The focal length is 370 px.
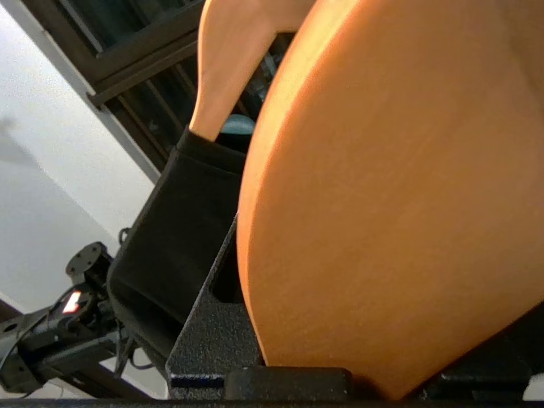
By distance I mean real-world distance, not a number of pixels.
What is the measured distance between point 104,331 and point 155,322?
0.365 metres

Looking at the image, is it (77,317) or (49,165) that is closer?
(77,317)

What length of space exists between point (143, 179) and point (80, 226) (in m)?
0.302

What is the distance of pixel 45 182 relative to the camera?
142.6cm

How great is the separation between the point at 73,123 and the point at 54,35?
11.51 inches

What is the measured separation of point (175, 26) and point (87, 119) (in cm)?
46.2

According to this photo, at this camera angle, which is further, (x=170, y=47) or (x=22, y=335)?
(x=170, y=47)

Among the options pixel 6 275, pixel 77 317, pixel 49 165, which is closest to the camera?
pixel 77 317

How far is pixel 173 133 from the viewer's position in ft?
4.912

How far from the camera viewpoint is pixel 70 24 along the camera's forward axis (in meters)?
1.271

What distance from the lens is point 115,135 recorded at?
4.678 feet

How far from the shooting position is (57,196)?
145.0 centimetres

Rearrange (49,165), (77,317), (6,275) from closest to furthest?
(77,317) < (6,275) < (49,165)

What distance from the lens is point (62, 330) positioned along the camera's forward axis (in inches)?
22.52

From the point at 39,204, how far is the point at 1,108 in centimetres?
34.6

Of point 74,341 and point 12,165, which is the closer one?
point 74,341

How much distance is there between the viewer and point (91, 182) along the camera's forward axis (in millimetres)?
1497

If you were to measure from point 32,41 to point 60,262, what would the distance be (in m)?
0.733

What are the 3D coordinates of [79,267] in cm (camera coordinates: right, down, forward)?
(-26.6, 8.7, 52.3)

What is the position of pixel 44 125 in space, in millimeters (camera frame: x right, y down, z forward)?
(-812, -281, 1358)

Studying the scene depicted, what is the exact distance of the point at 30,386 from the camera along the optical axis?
0.639m

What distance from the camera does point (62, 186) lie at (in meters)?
1.489

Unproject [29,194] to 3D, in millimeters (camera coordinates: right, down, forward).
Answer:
(-850, -35, 1338)
